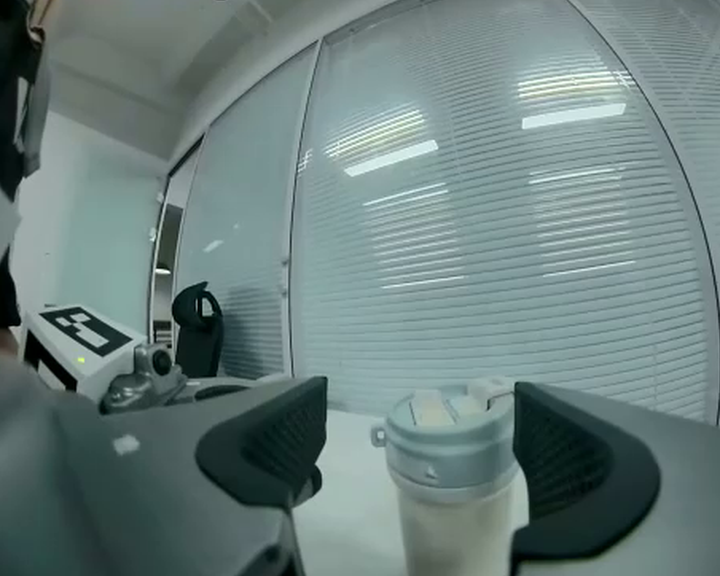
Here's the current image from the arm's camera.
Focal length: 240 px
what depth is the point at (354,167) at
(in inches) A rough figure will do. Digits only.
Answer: 27
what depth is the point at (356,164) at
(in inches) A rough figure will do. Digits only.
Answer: 27
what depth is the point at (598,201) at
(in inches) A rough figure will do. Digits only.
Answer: 13
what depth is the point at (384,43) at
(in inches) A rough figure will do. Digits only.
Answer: 27
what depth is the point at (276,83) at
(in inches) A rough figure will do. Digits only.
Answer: 42
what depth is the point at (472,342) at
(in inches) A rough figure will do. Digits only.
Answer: 19
